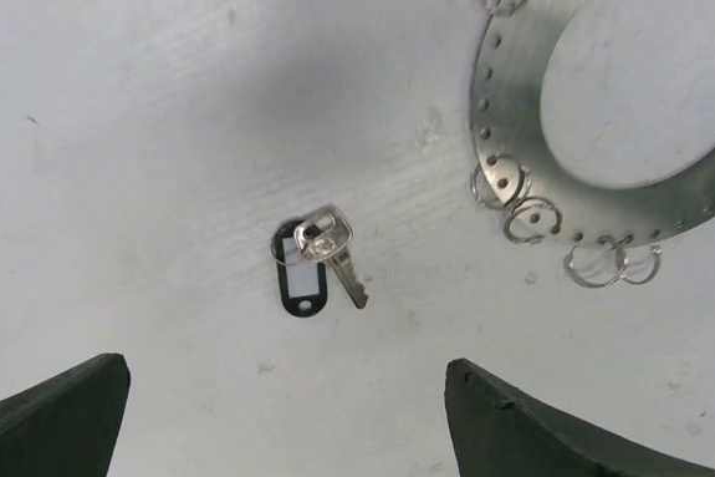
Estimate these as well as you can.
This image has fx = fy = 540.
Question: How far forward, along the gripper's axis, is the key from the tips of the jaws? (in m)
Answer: 0.094 m

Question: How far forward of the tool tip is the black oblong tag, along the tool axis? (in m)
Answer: 0.089 m

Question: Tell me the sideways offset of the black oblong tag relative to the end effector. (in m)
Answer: 0.003 m right

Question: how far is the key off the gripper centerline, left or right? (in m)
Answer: 0.013 m right

